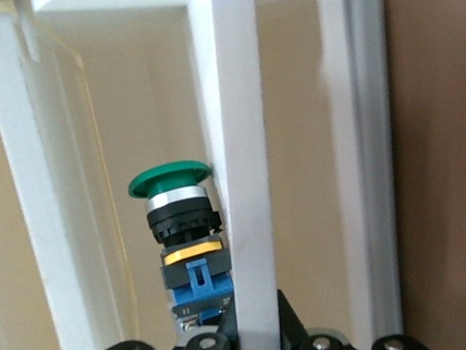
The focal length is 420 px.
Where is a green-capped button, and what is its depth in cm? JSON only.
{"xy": [180, 173], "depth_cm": 15.9}
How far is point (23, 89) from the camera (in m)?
0.15
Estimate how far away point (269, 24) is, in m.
0.24
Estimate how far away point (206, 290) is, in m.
0.14
